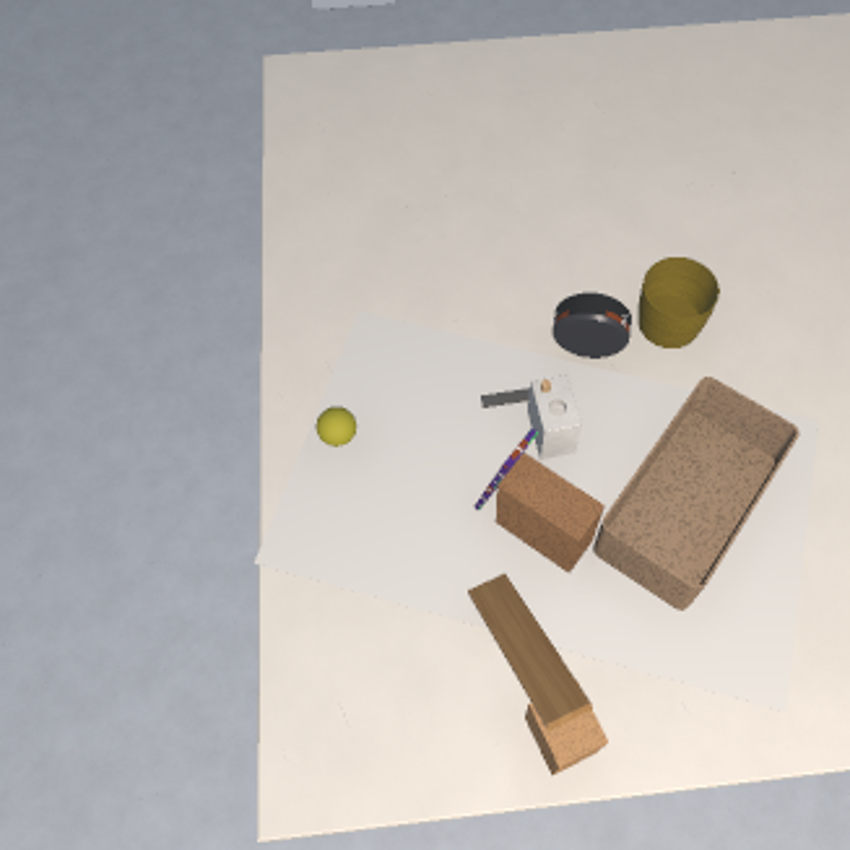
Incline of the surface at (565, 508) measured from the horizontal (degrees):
1°
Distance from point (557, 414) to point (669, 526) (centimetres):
16.3 centimetres
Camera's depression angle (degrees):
63°
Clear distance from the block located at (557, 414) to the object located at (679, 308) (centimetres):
12.9 centimetres
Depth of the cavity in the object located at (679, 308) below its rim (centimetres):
6.4 centimetres
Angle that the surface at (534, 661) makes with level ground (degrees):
31°
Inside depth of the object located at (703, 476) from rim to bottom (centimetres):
7.2 centimetres
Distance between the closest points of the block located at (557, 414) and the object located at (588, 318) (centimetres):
6.4 centimetres
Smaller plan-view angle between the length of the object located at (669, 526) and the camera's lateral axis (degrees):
52°
